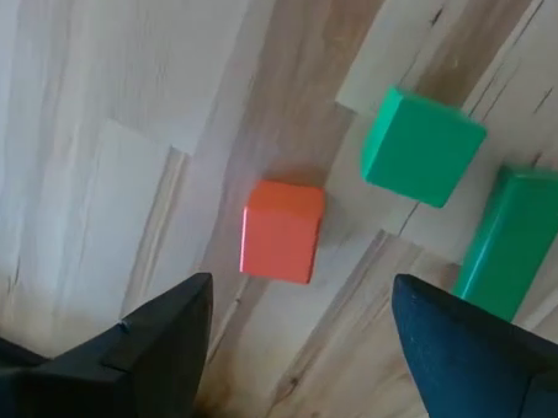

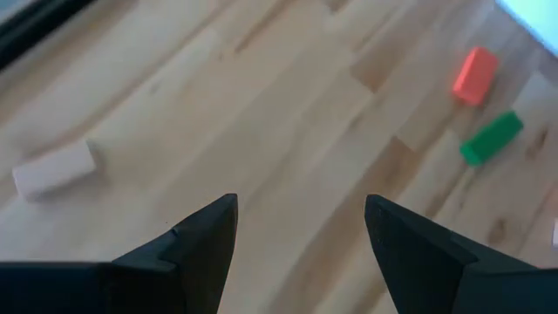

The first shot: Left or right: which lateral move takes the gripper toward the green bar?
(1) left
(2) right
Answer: 2
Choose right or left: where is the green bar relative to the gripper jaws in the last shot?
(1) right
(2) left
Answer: 1
